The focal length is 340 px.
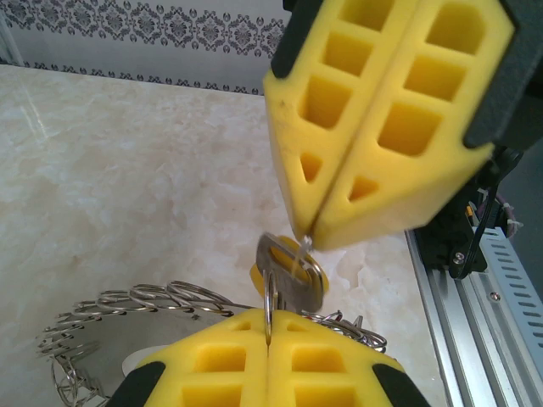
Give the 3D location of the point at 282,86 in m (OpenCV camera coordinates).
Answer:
(0.004, -0.027, 0.076)

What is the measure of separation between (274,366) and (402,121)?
5.7 centimetres

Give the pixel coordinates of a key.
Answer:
[288, 274]

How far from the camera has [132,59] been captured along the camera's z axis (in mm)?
658

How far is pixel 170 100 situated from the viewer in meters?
0.57

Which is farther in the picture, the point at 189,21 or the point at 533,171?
the point at 189,21

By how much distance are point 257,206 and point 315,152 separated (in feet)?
1.12

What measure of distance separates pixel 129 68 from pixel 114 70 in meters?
0.04

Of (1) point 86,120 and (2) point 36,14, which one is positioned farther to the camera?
(2) point 36,14

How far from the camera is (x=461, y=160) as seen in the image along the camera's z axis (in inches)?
2.60

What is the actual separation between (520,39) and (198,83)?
67.9 cm

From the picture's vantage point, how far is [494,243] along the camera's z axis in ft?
1.32

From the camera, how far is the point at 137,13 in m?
0.60

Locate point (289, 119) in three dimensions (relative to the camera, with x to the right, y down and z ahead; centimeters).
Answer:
(0.5, -1.9, 7.5)

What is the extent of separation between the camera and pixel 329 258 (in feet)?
1.21

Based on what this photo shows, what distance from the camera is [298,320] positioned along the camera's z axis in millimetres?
83

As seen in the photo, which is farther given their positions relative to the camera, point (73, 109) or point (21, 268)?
point (73, 109)

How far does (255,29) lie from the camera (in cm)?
59.7
